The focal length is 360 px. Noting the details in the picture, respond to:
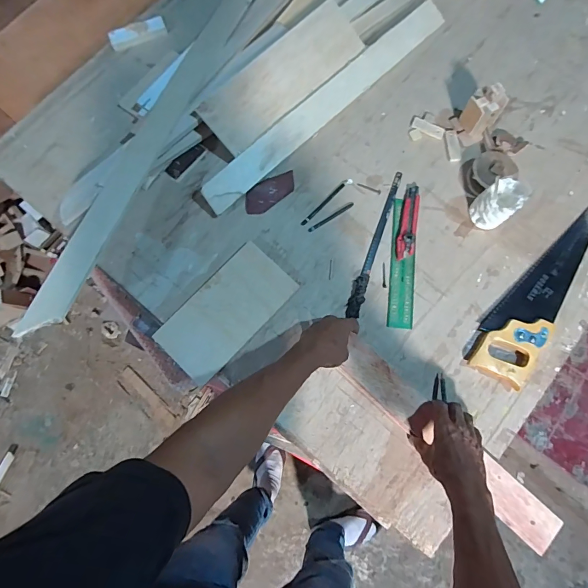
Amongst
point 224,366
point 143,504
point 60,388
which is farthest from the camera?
point 60,388

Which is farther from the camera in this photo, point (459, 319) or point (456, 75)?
point (456, 75)

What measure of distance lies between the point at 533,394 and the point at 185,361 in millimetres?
616

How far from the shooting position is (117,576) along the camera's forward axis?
0.734ft

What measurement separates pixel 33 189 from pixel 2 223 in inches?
30.29

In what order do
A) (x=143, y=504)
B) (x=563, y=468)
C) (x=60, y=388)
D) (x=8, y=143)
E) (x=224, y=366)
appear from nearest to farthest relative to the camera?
(x=143, y=504)
(x=224, y=366)
(x=8, y=143)
(x=563, y=468)
(x=60, y=388)

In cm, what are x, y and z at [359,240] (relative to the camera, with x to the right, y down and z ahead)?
(12.6, -10.3, 70.4)

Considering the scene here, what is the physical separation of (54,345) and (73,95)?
1007 millimetres

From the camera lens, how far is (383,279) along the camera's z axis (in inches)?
27.04

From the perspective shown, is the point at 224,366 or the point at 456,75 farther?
the point at 456,75

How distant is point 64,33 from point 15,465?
145.7 centimetres

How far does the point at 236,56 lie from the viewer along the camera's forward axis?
2.389 feet

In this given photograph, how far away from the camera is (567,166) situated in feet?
2.420

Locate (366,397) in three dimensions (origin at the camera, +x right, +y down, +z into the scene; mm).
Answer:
(128, 181, 639)

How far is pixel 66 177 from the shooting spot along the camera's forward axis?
737mm

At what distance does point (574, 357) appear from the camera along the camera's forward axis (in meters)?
1.226

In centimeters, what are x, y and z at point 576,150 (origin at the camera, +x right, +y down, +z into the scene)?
(58.4, -29.7, 75.3)

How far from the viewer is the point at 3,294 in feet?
4.250

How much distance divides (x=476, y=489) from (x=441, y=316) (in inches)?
11.64

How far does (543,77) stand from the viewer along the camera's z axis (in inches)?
31.11

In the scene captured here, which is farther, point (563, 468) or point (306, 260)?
point (563, 468)

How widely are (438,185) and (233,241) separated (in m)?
0.423

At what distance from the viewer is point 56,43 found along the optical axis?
1064 mm
